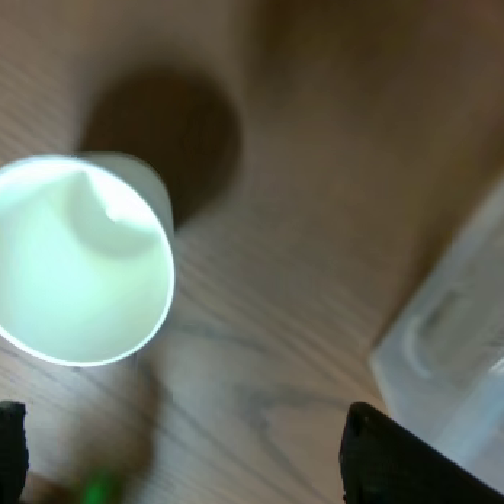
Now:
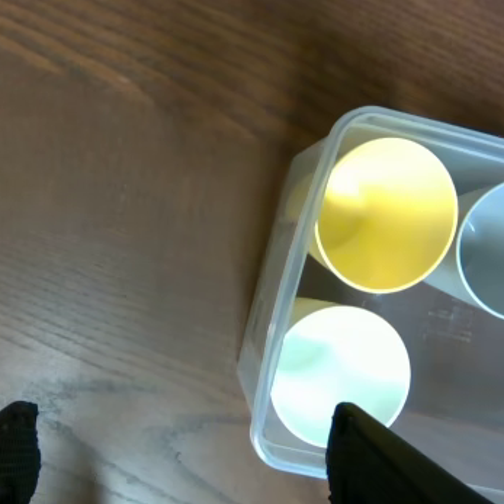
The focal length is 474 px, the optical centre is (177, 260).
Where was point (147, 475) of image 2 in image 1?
[222, 434]
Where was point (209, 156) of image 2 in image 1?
[445, 60]
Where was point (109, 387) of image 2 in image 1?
[207, 330]
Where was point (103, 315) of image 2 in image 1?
[225, 245]
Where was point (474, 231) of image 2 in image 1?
out of view
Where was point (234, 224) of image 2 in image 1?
[441, 170]
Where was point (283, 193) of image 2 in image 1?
out of view
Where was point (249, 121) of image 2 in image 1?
out of view
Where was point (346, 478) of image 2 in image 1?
on the gripper
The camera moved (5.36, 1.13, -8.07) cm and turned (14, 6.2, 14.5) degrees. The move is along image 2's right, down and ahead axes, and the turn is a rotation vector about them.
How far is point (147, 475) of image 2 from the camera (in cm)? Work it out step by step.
In image 1: (222, 434)
Lens distortion: small
Without the rotation = (222, 434) rotated by (-14, -6.2, -14.5) degrees = (236, 564)
Shift in x = 236 - 147 = 89 px
Pixels from centre = 236 - 177 = 59 px
Depth = (focal length × move right - pixels from centre × move ahead) / shift = (474 × 5.36 - 59 × (-8.07)) / 89 = (2540.64 - (-476.13)) / 89 = 3016.77 / 89 = 33.9 cm
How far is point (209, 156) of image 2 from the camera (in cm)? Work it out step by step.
In image 1: (445, 60)
Lens distortion: small
Without the rotation = (445, 60) rotated by (-14, -6.2, -14.5) degrees = (327, 145)
Shift in x = 327 - 209 = 118 px
Pixels from centre = 327 - 177 = 150 px
Depth = (focal length × move right - pixels from centre × move ahead) / shift = (474 × 5.36 - 150 × (-8.07)) / 118 = (2540.64 - (-1210.5)) / 118 = 3751.14 / 118 = 31.8 cm
